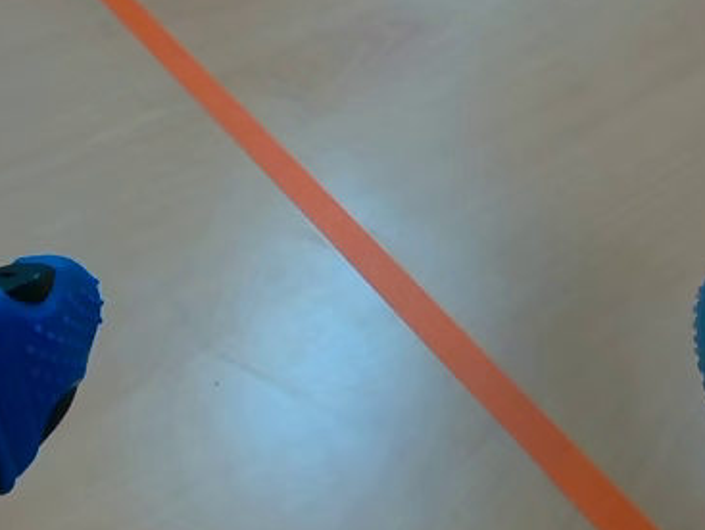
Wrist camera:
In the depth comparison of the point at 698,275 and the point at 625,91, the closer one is the point at 698,275.
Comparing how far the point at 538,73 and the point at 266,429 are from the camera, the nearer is the point at 266,429.
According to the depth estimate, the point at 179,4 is 21 inches from the camera.
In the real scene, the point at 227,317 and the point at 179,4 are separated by 11 inches, point to point.
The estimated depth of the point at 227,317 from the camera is 15 inches.
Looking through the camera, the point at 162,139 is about 17 inches away.
